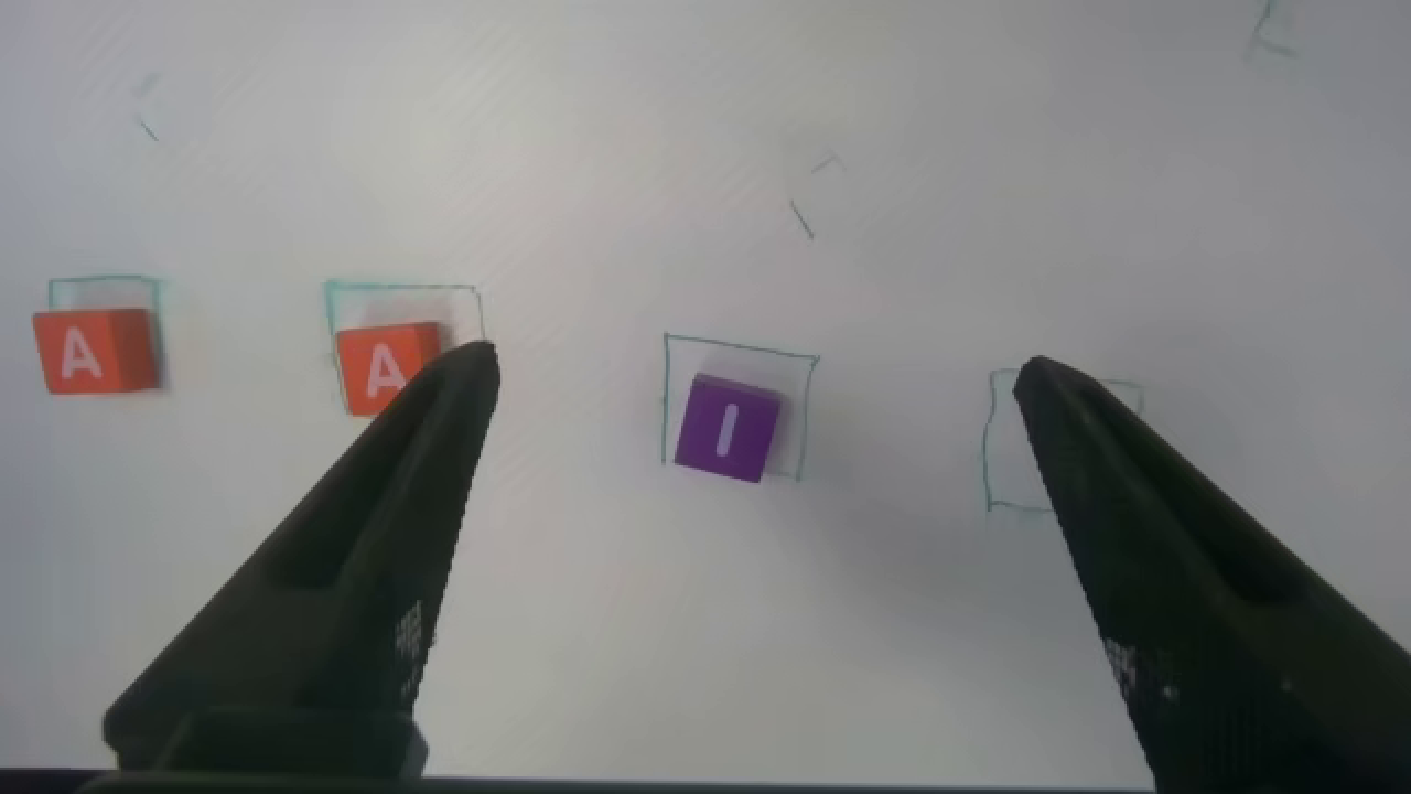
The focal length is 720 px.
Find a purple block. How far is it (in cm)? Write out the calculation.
Position in the image: (733, 409)
Endpoints: (717, 474), (739, 384)
Span in the image = √((739 - 717)² + (474 - 384)²) = 93 px
Real span ≈ 3.1 cm
Depth = focal length · real span / span in the image = 720 · 3.1 / 93 = 24.0 cm
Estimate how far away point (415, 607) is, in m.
0.091
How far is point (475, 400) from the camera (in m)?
0.114
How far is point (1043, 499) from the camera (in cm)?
24.8
